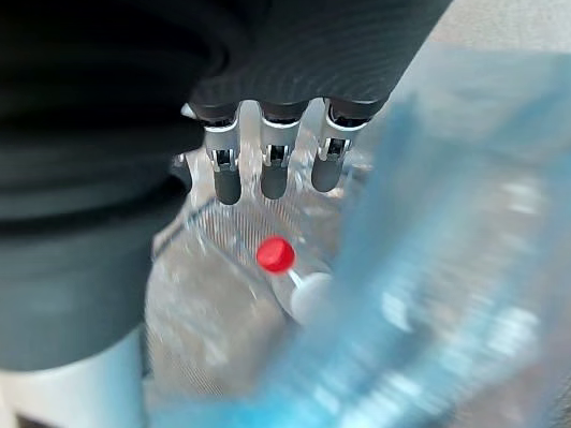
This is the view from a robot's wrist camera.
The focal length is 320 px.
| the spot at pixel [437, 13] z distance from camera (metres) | 0.072 |
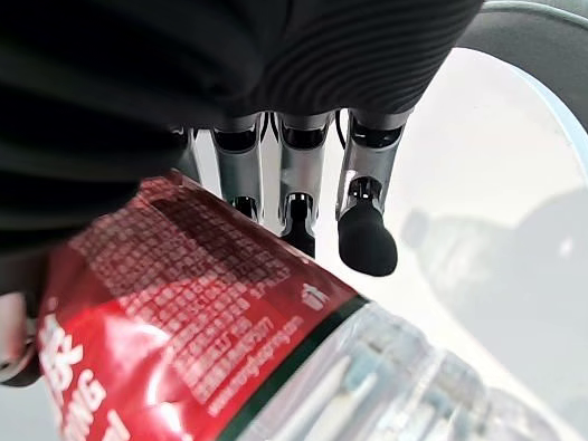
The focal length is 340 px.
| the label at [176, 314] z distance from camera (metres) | 0.069 |
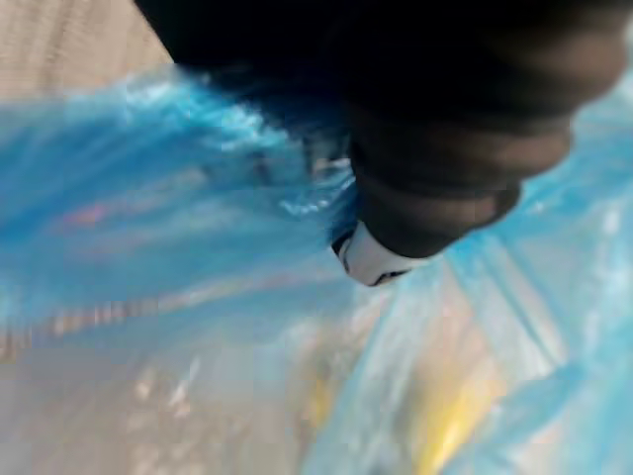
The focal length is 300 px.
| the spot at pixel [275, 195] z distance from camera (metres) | 0.119 |
